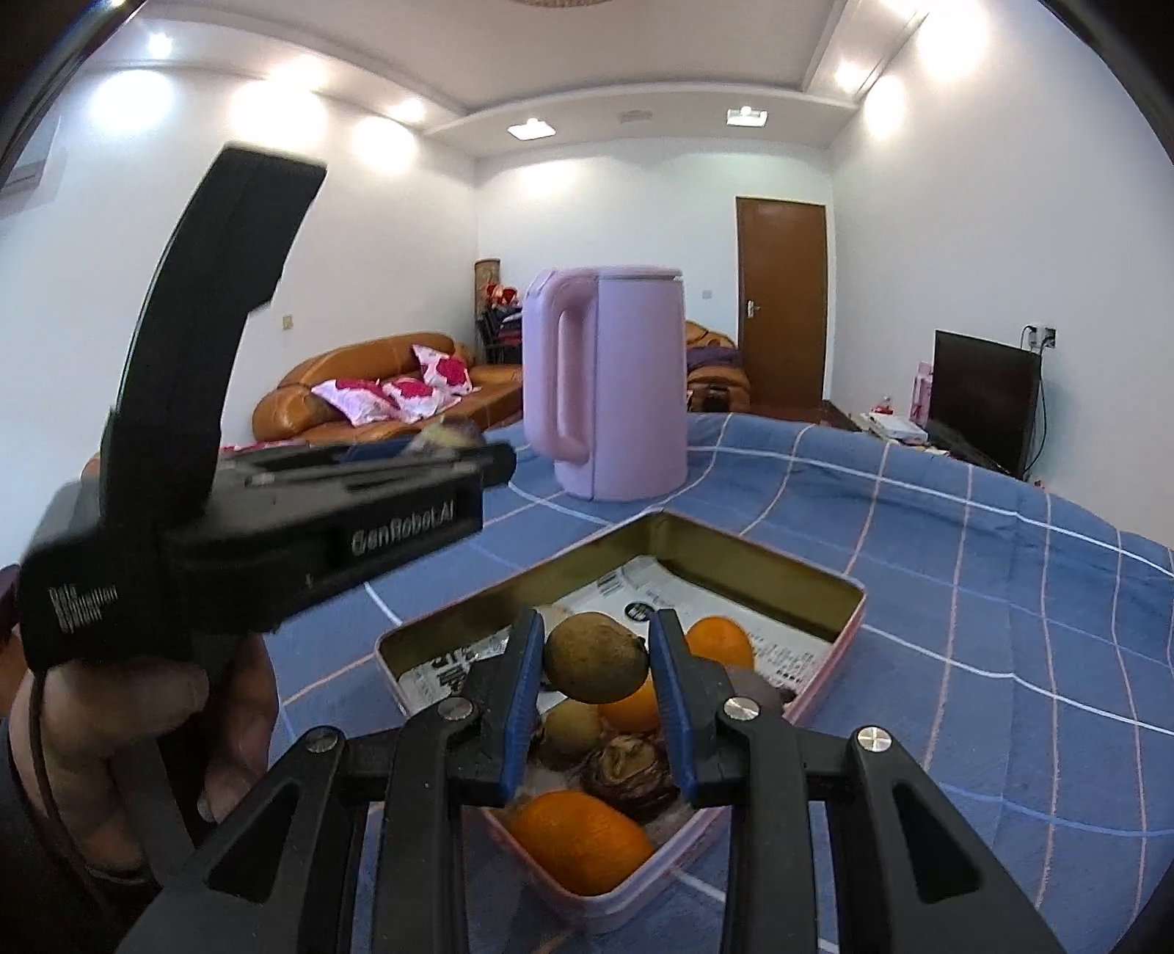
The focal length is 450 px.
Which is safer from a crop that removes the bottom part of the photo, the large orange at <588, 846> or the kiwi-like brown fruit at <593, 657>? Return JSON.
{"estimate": "the kiwi-like brown fruit"}
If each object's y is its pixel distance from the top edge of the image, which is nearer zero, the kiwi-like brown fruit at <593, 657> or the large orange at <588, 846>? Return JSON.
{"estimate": "the kiwi-like brown fruit"}
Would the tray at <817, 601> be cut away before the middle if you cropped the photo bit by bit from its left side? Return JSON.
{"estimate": "no"}
